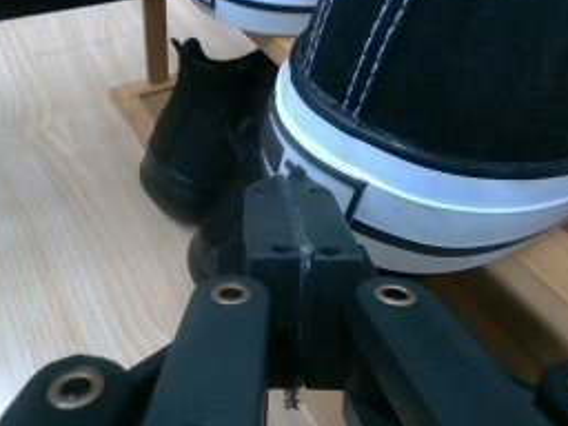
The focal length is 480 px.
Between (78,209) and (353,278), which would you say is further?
(78,209)

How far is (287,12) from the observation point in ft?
0.58

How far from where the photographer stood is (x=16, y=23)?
49.6cm

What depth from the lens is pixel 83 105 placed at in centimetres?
42.7

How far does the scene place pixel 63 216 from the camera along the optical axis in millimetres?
344

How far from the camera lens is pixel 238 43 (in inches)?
20.98

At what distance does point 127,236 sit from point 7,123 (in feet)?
0.55

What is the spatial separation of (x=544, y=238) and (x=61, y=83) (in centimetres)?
43.7

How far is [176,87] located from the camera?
29.3cm

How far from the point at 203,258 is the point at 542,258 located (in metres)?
0.19

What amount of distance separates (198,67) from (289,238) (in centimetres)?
21.2

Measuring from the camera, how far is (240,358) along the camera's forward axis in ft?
0.20

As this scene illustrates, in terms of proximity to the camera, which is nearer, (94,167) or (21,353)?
(21,353)

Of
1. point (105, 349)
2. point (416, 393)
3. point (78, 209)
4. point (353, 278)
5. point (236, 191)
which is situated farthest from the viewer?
point (78, 209)

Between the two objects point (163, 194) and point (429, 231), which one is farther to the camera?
point (163, 194)

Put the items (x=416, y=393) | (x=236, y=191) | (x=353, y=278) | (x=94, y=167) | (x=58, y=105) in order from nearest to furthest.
(x=416, y=393) < (x=353, y=278) < (x=236, y=191) < (x=94, y=167) < (x=58, y=105)

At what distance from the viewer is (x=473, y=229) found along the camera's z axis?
0.434ft

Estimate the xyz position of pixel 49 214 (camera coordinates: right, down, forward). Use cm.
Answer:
(-17.4, 0.1, 34.3)

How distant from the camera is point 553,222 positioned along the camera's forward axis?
0.452ft

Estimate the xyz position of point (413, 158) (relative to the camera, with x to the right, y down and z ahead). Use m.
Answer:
(0.030, -0.013, 0.117)

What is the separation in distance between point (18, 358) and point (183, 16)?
426 mm

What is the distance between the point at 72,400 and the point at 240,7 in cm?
15.5

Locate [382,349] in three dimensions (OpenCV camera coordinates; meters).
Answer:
(0.013, 0.018, 0.066)
